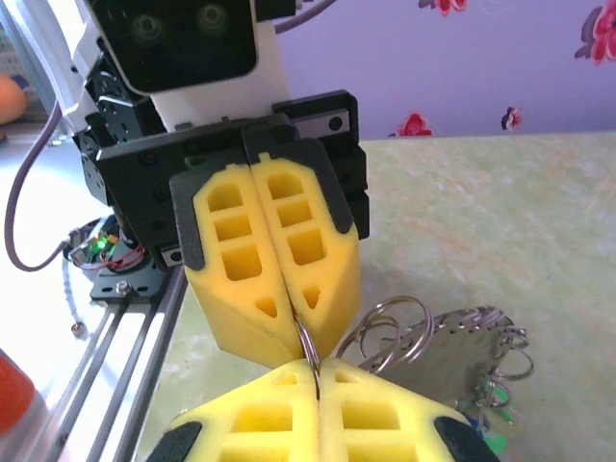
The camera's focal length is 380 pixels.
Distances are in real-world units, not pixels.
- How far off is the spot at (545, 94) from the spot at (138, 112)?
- They're about 68.6 cm apart.
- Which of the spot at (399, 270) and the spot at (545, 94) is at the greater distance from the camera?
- The spot at (545, 94), I'd say.
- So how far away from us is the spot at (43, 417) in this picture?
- It's roughly 27.8 cm from the lens.
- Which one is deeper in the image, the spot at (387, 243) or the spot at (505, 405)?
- The more distant is the spot at (387, 243).
